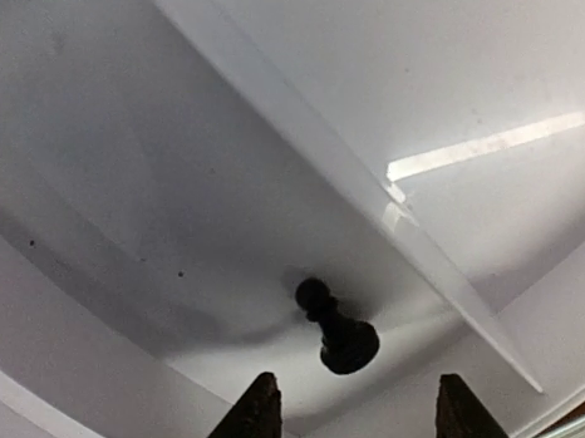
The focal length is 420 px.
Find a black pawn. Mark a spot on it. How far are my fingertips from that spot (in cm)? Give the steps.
Where the fingertips would meet: at (359, 394), depth ≈ 9.3 cm
Black pawn: at (350, 344), depth ≈ 9.4 cm
Forward = object depth - fingertip depth = 9.4 - 9.3 = 0.1 cm
Right of the fingertips ≈ -0.2 cm
Down from the fingertips ≈ -1.3 cm
Distance = √(forward² + right² + down²) = √(0.1² + (-0.2)² + (-1.3)²) = 1.3 cm
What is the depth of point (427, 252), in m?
0.099
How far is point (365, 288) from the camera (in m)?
0.103
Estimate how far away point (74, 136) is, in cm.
7.6
